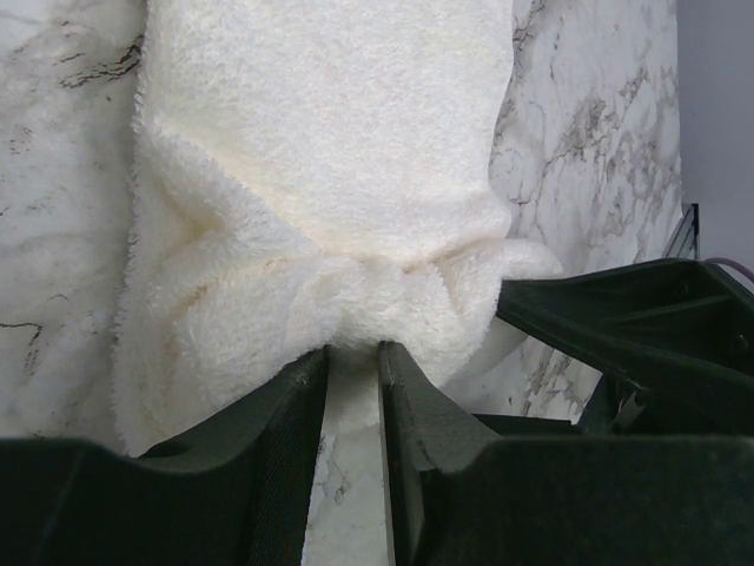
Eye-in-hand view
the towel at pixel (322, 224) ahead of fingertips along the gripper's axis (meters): 0.027
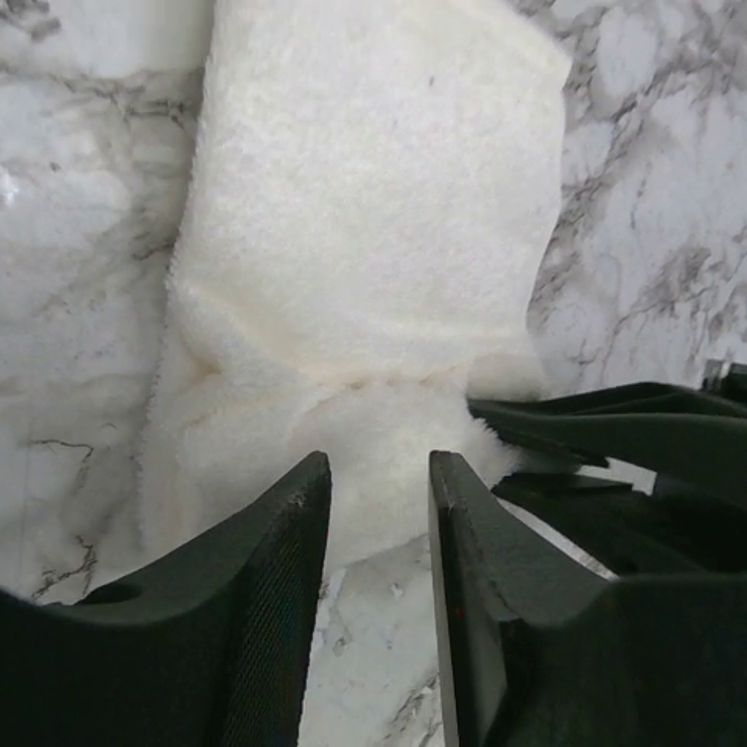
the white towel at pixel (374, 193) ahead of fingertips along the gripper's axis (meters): 0.105
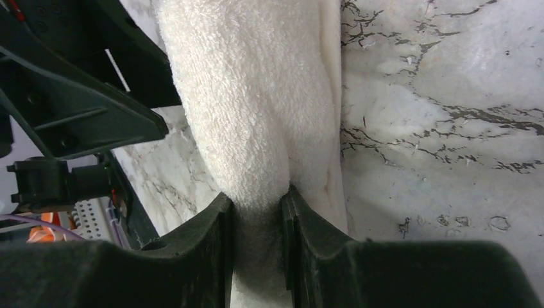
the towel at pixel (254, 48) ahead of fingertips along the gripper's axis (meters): 0.023
